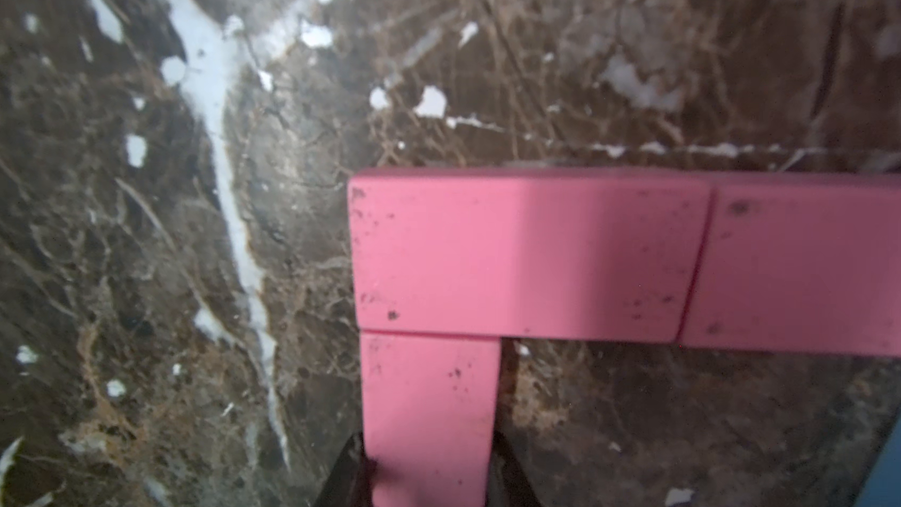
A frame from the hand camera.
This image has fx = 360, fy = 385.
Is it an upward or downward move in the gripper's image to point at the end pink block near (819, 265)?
Up.
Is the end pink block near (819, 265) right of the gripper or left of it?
Right.
